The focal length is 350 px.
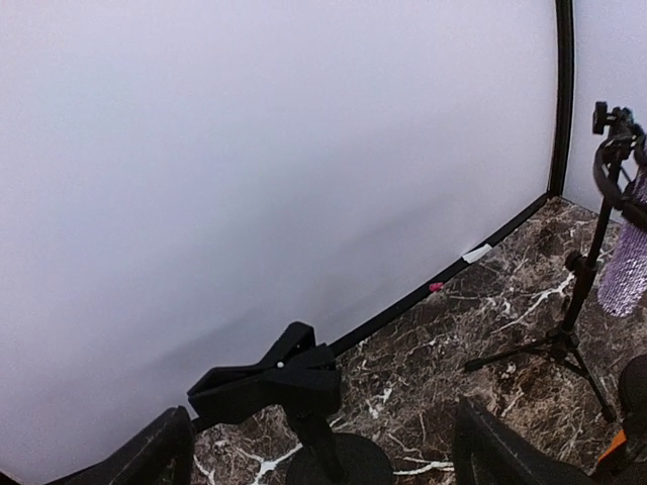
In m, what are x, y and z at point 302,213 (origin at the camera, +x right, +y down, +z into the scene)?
(-0.013, -0.032, 0.362)

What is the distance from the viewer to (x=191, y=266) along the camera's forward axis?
1.051 ft

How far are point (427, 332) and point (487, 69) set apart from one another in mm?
389

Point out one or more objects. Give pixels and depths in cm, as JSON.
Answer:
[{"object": "tripod", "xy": [566, 333], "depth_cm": 30.4}]

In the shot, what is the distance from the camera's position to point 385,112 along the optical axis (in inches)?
14.24

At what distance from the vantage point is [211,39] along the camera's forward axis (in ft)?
0.799

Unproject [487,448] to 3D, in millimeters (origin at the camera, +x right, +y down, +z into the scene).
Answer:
(42, 50, 68)

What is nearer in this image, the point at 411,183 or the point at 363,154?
the point at 363,154

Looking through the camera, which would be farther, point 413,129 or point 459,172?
point 459,172

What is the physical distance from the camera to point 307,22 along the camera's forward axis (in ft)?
0.907

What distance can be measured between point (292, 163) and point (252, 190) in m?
0.048

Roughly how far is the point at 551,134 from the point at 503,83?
261 mm

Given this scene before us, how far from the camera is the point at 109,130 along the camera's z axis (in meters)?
0.234

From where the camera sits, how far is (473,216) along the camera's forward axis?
53.5 centimetres

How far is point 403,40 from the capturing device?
1.094 feet

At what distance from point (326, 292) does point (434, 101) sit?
27.6 cm

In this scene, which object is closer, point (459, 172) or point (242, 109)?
point (242, 109)

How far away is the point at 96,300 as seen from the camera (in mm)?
281
